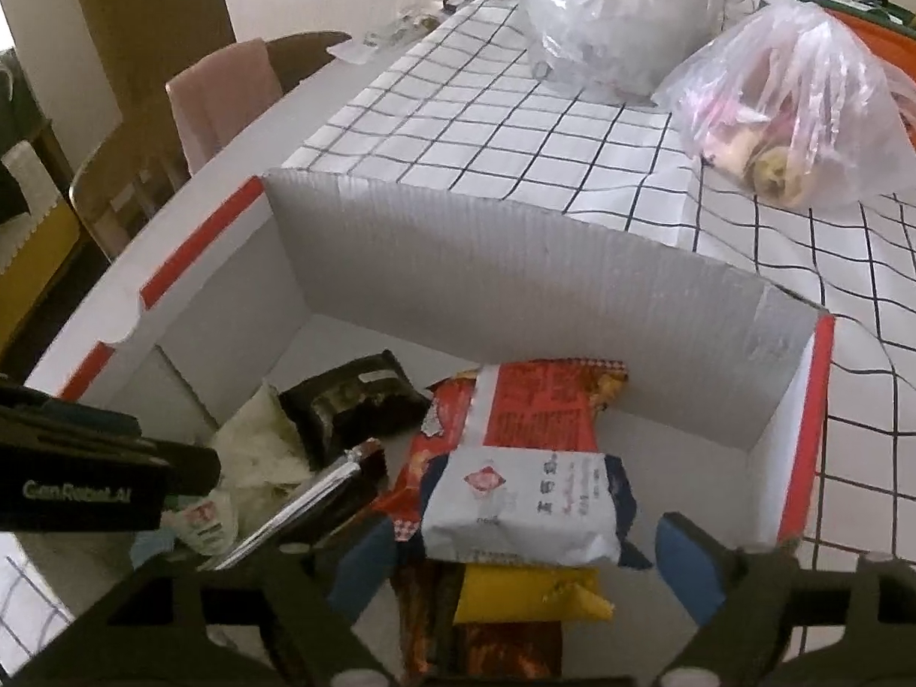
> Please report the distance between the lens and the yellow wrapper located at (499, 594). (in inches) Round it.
7 in
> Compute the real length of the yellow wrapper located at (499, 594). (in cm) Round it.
4 cm
